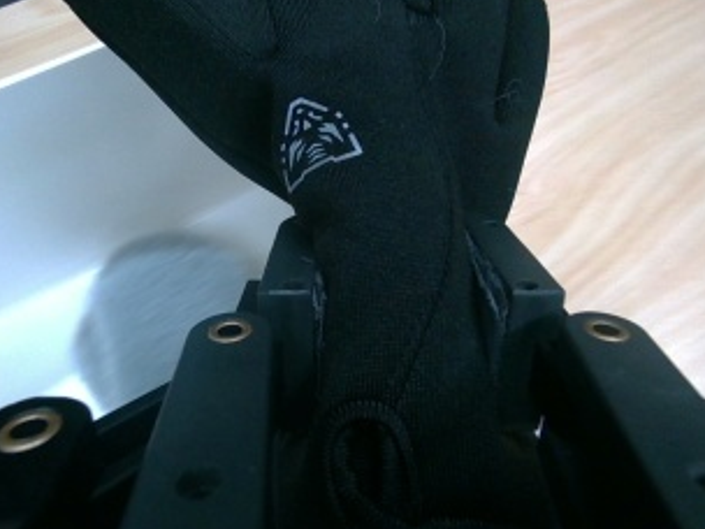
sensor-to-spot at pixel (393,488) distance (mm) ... 78
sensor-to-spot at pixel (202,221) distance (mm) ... 310
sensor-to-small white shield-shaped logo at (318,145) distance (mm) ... 95
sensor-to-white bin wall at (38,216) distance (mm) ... 243
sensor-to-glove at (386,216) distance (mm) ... 89
